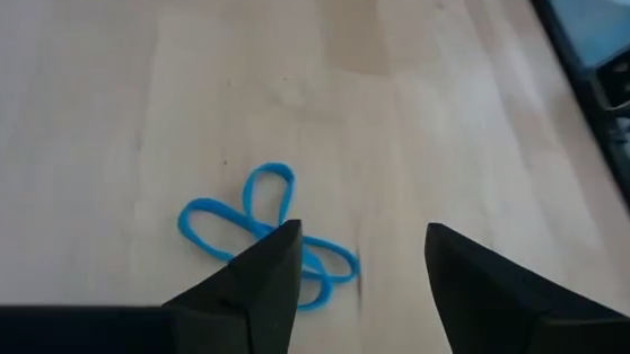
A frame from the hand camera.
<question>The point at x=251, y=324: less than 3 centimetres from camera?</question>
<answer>no</answer>
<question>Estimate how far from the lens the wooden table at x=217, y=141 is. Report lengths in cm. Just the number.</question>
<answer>17.6</answer>
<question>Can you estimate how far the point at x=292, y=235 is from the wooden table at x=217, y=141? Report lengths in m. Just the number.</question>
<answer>0.097</answer>
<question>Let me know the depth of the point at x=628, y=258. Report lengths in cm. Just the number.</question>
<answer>24.7</answer>
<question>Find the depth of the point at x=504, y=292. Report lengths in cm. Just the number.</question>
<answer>6.5</answer>
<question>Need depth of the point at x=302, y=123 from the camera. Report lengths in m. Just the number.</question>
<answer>0.197</answer>
